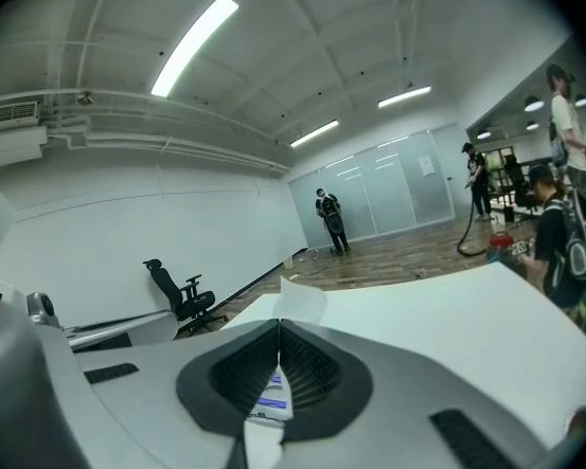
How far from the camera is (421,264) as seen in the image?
6.027 ft

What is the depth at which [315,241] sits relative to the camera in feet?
16.221

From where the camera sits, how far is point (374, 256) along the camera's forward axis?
2.711m

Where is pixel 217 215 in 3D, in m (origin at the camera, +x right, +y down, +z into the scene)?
(-1.418, -0.376, 2.836)

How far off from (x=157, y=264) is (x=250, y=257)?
184.7cm

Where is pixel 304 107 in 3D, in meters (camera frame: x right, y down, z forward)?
(0.319, -2.993, 3.265)

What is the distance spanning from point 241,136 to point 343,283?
11.560 ft

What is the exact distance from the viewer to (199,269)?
228.2 cm

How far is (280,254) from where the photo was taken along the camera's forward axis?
407.9 cm

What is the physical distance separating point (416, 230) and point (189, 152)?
16.139 feet

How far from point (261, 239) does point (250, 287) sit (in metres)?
1.135

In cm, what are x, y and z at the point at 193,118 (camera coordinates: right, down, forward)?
(-167.1, -206.1, 215.1)

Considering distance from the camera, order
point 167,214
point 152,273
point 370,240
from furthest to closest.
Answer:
point 370,240
point 167,214
point 152,273

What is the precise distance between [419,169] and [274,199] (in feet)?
12.576

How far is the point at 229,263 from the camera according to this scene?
278.8 cm

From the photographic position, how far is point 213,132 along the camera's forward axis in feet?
9.383

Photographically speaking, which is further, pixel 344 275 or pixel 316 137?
pixel 316 137

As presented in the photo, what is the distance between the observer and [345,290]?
502 mm

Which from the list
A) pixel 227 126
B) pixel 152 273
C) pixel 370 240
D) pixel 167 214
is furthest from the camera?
pixel 370 240

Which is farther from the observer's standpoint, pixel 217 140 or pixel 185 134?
pixel 217 140

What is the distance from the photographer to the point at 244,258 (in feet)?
10.177

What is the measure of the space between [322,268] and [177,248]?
2.515 meters

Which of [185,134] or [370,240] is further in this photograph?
[370,240]
